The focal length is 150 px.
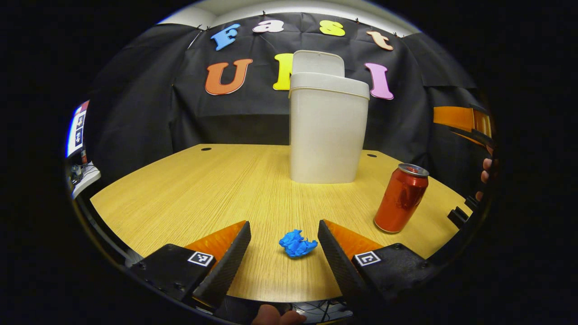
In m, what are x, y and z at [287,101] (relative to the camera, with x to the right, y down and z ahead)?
(0.002, -0.362, 0.649)

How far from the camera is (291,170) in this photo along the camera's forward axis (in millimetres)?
352

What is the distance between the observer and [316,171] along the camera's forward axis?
13.05 inches

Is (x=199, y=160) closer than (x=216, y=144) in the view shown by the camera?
Yes

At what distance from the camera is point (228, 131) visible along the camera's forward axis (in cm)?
69.9

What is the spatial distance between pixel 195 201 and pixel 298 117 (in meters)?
0.28

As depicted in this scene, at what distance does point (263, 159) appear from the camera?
0.50 m

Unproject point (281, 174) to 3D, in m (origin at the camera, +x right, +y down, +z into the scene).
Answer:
(-0.015, 0.025, 0.386)

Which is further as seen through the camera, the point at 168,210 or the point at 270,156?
the point at 270,156

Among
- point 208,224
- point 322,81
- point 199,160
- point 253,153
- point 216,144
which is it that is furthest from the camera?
point 216,144

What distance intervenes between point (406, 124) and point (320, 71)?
64.2 centimetres

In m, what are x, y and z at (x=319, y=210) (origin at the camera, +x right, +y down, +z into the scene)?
(0.058, 0.090, 0.239)

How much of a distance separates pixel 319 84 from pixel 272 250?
335mm

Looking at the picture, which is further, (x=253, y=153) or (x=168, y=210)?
(x=253, y=153)

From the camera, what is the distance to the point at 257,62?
0.59 m

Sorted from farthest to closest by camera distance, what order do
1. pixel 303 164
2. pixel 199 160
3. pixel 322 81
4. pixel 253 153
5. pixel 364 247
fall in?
pixel 253 153, pixel 199 160, pixel 303 164, pixel 322 81, pixel 364 247

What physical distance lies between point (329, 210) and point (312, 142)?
163 millimetres

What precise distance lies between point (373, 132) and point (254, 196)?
2.471ft

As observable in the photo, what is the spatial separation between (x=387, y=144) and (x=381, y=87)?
1.311 ft

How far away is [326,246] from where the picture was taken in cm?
11.2

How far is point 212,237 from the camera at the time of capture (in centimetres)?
9.7

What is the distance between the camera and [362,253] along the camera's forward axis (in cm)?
6.9

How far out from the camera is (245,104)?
654mm
